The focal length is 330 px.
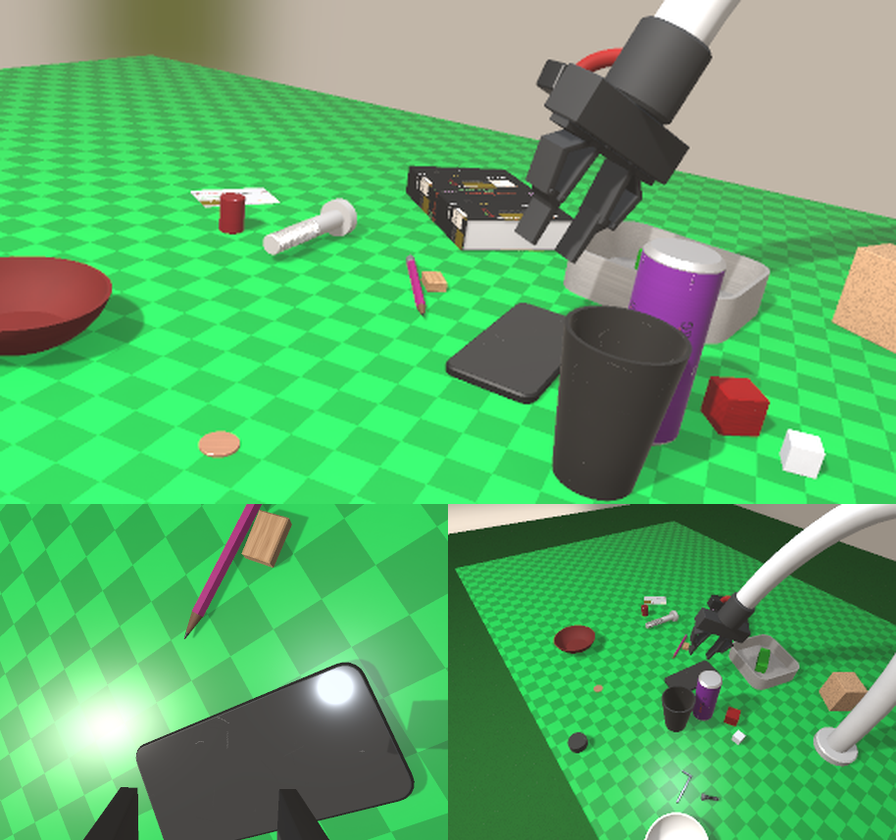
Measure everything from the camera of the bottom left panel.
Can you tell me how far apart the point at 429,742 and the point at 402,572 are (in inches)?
3.38

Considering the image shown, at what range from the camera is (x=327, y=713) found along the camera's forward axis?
0.563ft

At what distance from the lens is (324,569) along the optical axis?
0.18 metres

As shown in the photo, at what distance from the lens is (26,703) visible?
10.49 inches

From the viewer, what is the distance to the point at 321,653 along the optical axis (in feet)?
0.59

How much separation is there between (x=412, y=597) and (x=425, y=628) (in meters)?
0.02

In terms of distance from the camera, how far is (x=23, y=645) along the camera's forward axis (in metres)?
0.27

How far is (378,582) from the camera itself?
0.557ft

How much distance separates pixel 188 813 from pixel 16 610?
21.7cm

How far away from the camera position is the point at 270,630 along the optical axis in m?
0.19

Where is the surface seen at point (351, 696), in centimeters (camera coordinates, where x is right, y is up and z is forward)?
(6.5, -1.3, 16.7)

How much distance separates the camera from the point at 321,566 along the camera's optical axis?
7.08 inches

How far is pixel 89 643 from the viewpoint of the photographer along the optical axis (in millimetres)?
241

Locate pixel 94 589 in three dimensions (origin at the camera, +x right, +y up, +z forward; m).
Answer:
(-0.095, 0.061, 0.239)

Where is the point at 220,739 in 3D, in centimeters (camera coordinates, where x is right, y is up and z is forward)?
(-0.2, -4.0, 19.4)
